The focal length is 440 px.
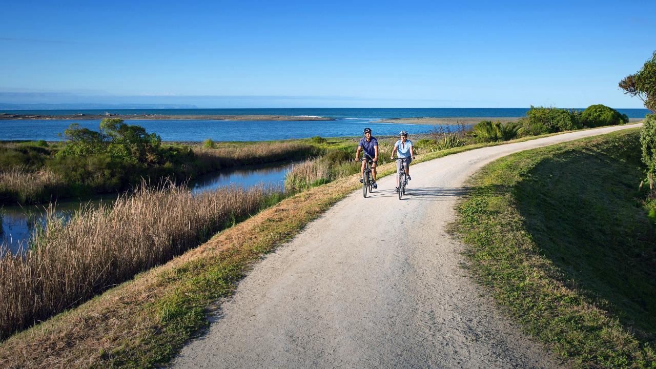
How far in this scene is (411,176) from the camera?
58.5ft

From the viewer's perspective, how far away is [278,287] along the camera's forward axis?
7188mm

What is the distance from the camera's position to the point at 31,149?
98.2 ft

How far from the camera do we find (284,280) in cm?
748

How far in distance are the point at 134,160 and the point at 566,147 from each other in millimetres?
26322

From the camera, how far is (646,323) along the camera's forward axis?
792cm

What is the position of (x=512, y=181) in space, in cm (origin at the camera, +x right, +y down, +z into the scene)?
(678, -12, 1595)

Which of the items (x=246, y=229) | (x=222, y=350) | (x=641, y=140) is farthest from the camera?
(x=641, y=140)

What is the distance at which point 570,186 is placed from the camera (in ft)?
58.3

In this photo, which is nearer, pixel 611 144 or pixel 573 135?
pixel 611 144

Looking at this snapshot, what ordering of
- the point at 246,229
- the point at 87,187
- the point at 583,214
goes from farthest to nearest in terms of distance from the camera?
the point at 87,187 → the point at 583,214 → the point at 246,229

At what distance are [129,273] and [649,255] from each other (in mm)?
14366

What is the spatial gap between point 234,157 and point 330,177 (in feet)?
57.4

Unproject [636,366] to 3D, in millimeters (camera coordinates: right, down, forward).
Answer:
(3679, 2168, 5191)

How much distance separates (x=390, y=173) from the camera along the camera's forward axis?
18953mm

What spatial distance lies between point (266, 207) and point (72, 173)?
46.3 ft

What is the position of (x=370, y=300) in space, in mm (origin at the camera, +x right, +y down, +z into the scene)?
(646, 1774, 6648)

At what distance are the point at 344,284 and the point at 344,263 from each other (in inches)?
38.2

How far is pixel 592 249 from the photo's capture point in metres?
12.3

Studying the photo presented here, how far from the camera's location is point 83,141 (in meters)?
27.2

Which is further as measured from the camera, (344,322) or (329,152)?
(329,152)

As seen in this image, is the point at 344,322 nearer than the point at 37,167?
Yes

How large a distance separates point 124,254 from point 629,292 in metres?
11.8
